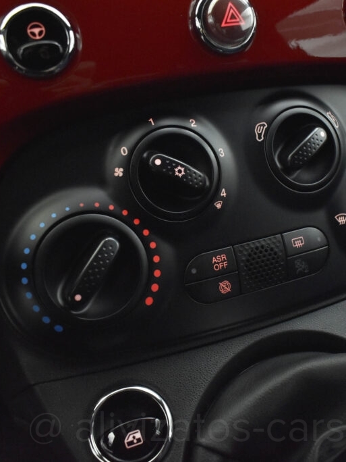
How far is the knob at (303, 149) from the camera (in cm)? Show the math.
Edges: (302, 106), (303, 192)
Real span ≈ 4.7 cm
Apparent span = √((303 - 302)² + (192 - 106)²) = 86 px
Focal length ≈ 520 px
Depth = focal length × real span / apparent span = 520 × 4.7 / 86 = 28.4 cm
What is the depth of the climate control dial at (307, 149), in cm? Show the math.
Edges: (302, 107), (302, 192)
Real span ≈ 4.7 cm
Apparent span = 192 - 107 = 85 px
Depth = focal length × real span / apparent span = 520 × 4.7 / 85 = 28.8 cm
